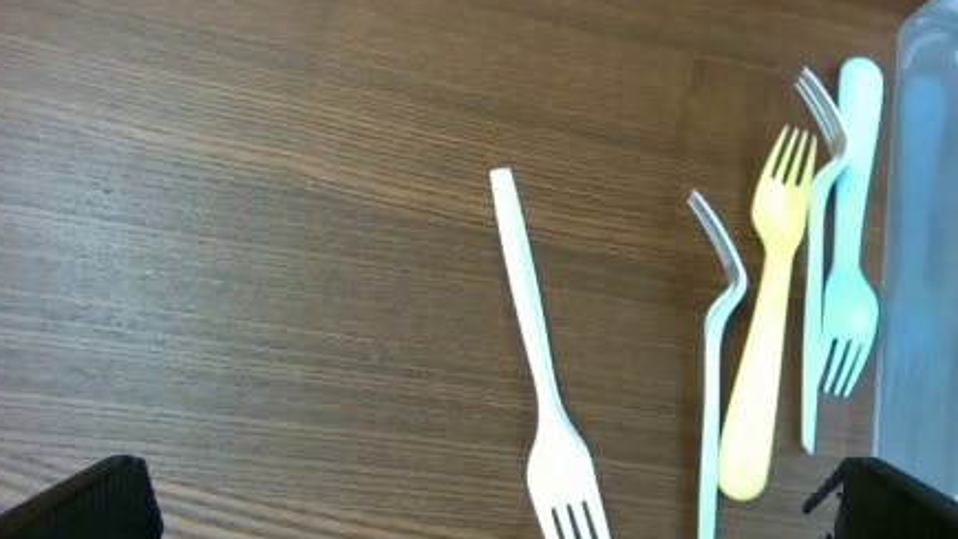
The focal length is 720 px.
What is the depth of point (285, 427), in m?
0.272
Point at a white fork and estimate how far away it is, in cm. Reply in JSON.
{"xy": [566, 493], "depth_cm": 27.8}
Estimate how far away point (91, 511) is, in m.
0.081
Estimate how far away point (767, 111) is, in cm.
33.2
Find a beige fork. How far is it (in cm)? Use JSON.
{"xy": [786, 182], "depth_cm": 32.0}
